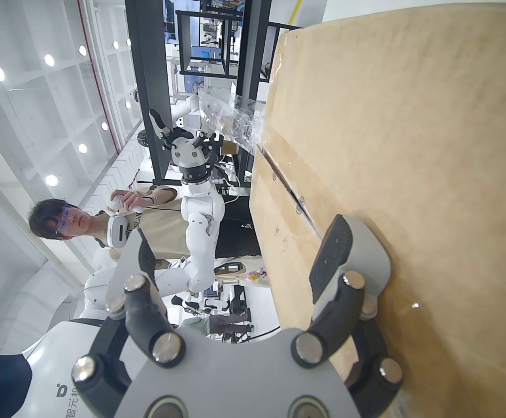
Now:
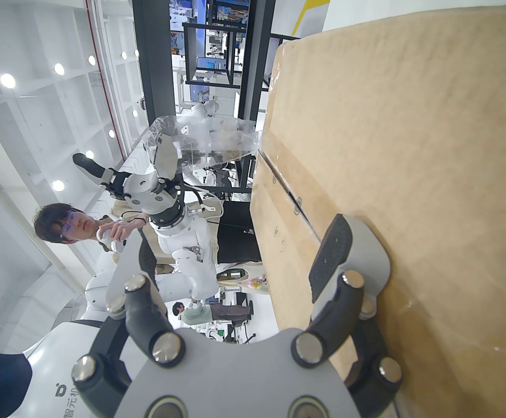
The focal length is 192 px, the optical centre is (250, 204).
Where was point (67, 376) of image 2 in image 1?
[67, 377]
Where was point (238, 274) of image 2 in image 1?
[235, 267]
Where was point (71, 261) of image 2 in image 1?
[67, 257]
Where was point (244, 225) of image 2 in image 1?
[241, 218]
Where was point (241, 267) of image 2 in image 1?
[238, 261]
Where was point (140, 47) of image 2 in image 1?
[132, 36]
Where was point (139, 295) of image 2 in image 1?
on the gripper
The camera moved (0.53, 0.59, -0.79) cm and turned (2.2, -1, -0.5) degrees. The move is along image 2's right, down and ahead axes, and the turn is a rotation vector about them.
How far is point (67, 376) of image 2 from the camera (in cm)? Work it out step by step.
Same point in image 1: (67, 377)
Lens distortion: too large to triangulate
Depth by eye ≈ 29.4 cm
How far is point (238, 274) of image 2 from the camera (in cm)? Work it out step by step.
Same point in image 1: (235, 267)
Lens distortion: small
With the camera's turn undone = (235, 267) rotated by (-2.2, 1, 0.5) degrees = (238, 275)
Parallax in y = 275 - 274 = 1 px, too small to triangulate
Depth by eye ≈ 126.9 cm
